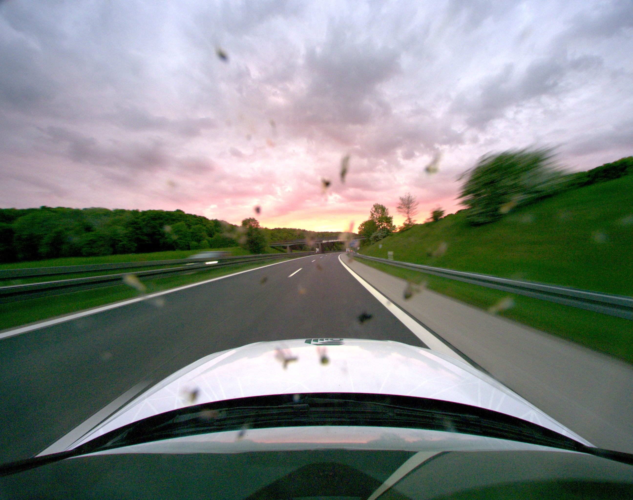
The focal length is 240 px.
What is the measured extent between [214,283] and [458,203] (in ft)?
67.3

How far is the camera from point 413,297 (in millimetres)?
7417

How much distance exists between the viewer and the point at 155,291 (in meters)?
8.84

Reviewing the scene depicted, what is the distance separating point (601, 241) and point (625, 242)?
0.52m

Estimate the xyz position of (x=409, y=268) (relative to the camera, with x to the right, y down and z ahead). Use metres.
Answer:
(4.51, 1.00, 12.08)

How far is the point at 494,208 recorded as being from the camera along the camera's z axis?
17.8 metres

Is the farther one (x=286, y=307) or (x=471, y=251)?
(x=471, y=251)

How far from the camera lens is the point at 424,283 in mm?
9507

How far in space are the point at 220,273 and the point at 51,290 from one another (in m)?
9.05

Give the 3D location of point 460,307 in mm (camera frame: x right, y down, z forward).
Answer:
(3563, 1470, 6050)

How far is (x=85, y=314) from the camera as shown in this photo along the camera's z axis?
227 inches

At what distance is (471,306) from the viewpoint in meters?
6.06

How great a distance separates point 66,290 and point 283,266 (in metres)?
15.9

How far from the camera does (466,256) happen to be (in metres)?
13.7

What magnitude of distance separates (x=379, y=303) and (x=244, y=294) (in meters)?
4.58

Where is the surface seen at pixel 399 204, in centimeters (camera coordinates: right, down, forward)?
(1648, -921, 4976)

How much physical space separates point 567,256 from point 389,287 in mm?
6420

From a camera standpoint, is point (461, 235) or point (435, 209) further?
point (435, 209)

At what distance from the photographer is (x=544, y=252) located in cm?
980

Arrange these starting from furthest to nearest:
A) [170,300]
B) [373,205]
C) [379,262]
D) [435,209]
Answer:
[373,205] → [435,209] → [379,262] → [170,300]

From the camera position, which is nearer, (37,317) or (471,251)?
(37,317)

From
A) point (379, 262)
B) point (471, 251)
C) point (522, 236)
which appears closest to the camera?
point (522, 236)

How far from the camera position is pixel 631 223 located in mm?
8185
